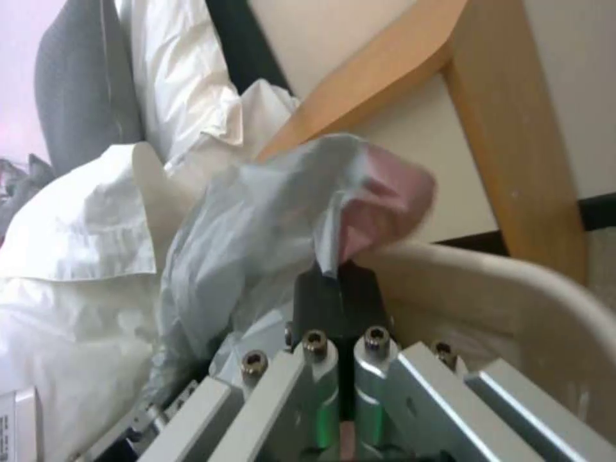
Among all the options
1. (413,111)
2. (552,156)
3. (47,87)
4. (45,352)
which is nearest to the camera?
(413,111)

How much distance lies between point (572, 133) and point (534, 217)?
26.4 cm

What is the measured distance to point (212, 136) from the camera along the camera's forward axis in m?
0.63

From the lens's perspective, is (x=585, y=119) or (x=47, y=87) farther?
(x=47, y=87)

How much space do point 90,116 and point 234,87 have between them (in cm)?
29.8

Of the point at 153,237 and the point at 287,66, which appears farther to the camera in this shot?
the point at 287,66

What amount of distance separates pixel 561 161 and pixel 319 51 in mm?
495

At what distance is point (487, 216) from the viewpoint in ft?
1.10

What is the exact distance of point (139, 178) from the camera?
0.34 metres

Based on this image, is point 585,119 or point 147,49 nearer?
point 585,119

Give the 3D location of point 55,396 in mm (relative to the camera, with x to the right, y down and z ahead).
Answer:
(-311, 151, 382)

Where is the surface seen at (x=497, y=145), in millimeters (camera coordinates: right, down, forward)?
(198, -69, 324)

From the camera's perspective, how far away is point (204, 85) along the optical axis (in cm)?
66.4

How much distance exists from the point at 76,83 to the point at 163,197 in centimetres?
44.1

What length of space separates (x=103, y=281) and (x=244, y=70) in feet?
1.62

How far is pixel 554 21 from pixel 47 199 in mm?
741

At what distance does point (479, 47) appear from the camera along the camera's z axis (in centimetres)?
32.3

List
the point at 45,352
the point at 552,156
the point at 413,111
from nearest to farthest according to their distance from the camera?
1. the point at 413,111
2. the point at 45,352
3. the point at 552,156

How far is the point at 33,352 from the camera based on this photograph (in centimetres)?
38.5

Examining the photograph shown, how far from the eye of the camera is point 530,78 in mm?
449

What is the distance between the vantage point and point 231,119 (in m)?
0.64

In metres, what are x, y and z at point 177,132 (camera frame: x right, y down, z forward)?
(-0.279, -0.162, 0.666)

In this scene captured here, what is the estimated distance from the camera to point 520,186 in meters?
0.36
